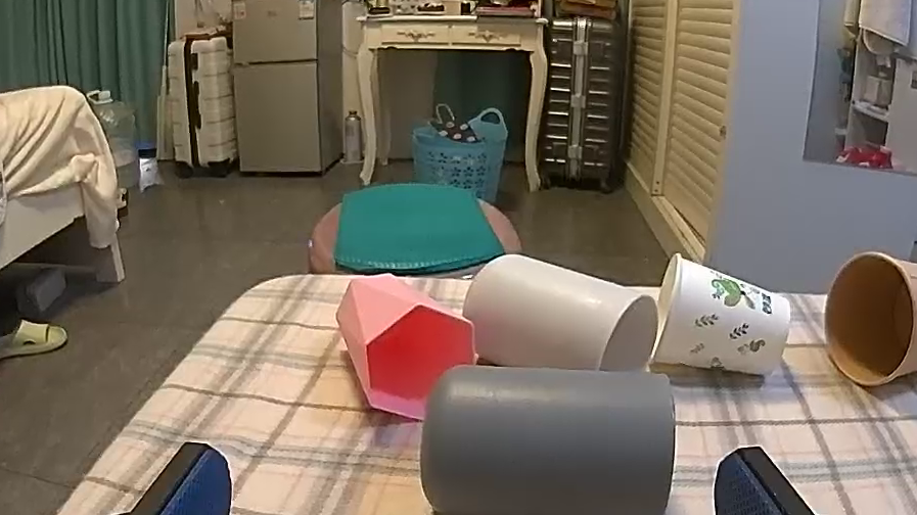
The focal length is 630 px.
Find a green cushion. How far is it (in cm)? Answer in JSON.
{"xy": [418, 242], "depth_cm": 70.1}
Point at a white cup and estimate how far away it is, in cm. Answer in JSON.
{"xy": [558, 314], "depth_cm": 33.5}
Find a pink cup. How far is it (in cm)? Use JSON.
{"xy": [400, 344], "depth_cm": 32.3}
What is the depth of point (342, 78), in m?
2.75
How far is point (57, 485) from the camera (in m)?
0.90
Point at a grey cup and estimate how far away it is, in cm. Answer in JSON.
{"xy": [548, 462], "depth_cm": 23.8}
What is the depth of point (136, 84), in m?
2.97
